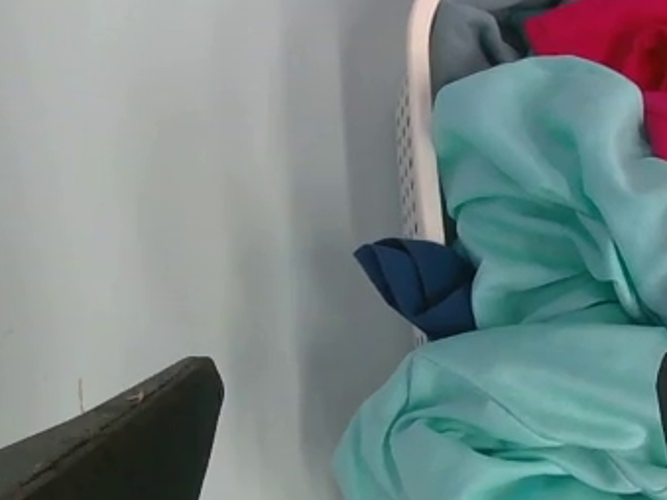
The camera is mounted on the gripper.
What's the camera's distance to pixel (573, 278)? Its depth is about 12.1 inches.
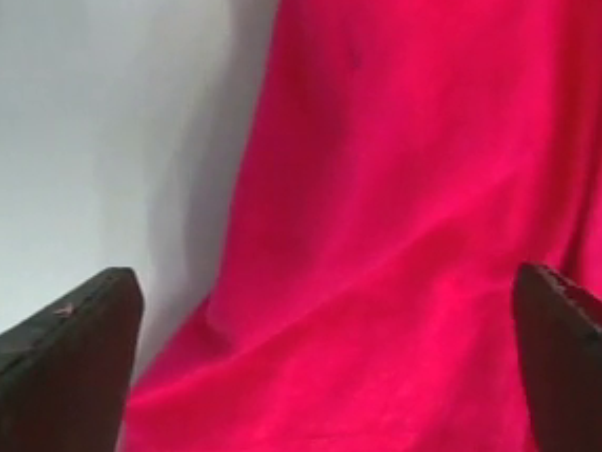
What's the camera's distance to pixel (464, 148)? Its depth is about 8.5 inches.
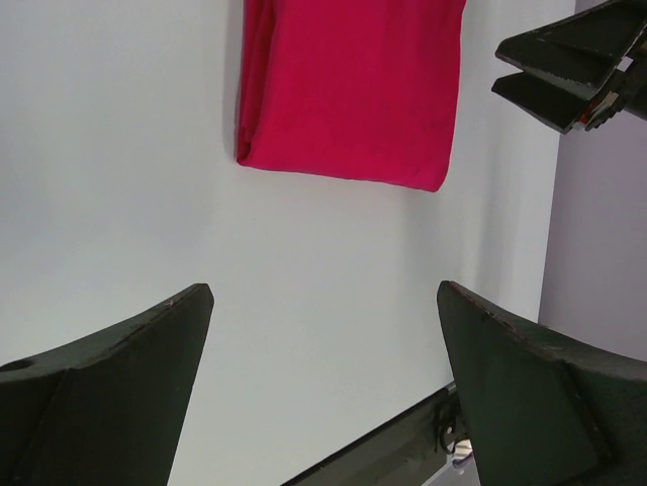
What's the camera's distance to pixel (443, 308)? Its depth is about 5.7 inches.
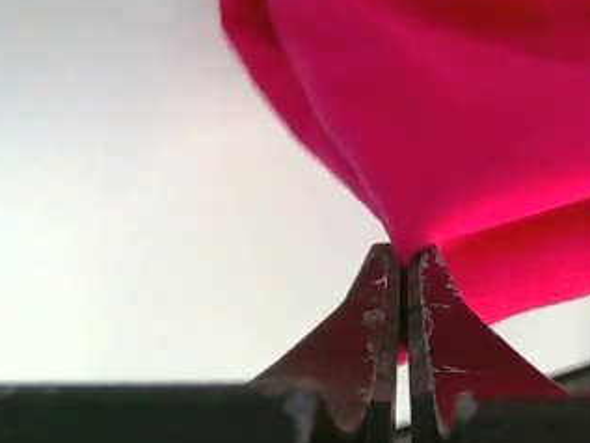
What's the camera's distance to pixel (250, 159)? Its depth is about 11.7 inches.
